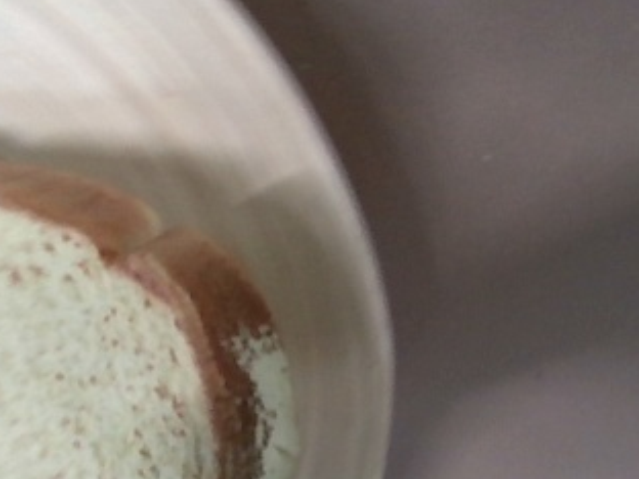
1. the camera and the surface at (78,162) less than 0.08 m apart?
no
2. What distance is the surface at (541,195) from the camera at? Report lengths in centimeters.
20.3 cm
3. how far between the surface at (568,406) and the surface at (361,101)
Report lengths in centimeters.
10.3 cm
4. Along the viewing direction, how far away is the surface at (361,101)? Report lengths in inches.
8.0 in
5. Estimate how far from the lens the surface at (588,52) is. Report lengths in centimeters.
18.9 cm
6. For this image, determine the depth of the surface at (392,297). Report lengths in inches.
8.7 in
